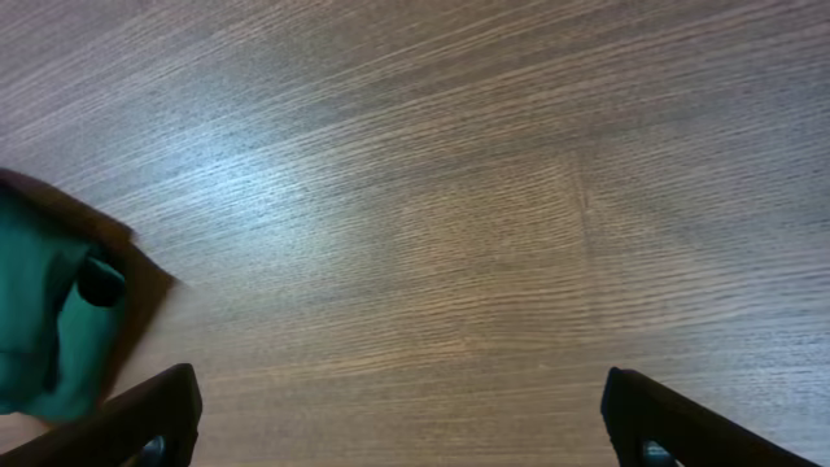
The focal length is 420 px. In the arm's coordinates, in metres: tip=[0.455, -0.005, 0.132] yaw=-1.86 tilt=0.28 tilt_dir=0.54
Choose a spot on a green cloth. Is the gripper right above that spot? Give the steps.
Green cloth: pixel (61, 286)
Where the gripper would land: (465, 235)
Gap right in the image ≈ -0.278 m
Gap up in the image ≈ -0.050 m
Image right, in the arm's axes = (cos(yaw), sin(yaw)) = (cos(-1.86), sin(-1.86)) = (-0.285, -0.958)
Image up, in the arm's axes = (-sin(yaw), cos(yaw)) = (0.958, -0.285)
Move = gap right × image right + gap up × image up = -0.278 × (-0.285, -0.958) + (-0.050) × (0.958, -0.285) = (0.031, 0.281) m
New position = tip + move = (0.455, -0.005) + (0.031, 0.281) = (0.486, 0.276) m
Distance to move = √(0.031² + 0.281²) = 0.283 m
Lined up (within 0.02 m)? 0.283 ≥ 0.02, so no
